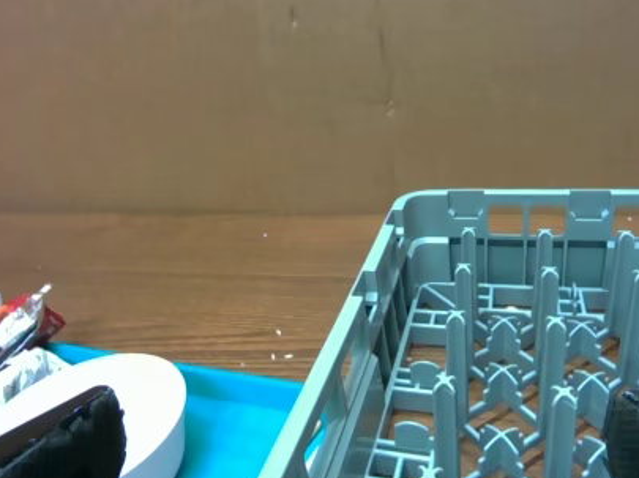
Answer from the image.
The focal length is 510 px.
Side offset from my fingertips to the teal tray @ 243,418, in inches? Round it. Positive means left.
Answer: +3
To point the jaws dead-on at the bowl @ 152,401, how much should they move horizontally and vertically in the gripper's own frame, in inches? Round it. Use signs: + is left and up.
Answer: +5, -6
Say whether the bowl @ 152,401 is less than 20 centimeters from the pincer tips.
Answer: no
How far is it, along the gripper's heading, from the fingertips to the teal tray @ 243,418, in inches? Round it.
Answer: 7
